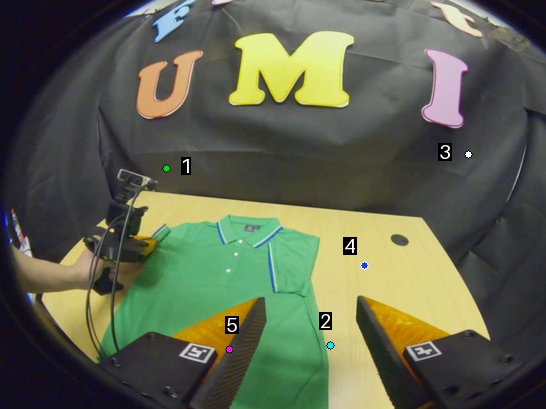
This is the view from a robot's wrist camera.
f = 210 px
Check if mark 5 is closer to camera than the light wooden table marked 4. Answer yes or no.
yes
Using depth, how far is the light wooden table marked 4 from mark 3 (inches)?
20.3 inches
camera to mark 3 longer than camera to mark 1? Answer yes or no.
no
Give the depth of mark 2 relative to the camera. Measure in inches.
9.4 inches
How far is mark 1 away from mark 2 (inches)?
31.1 inches
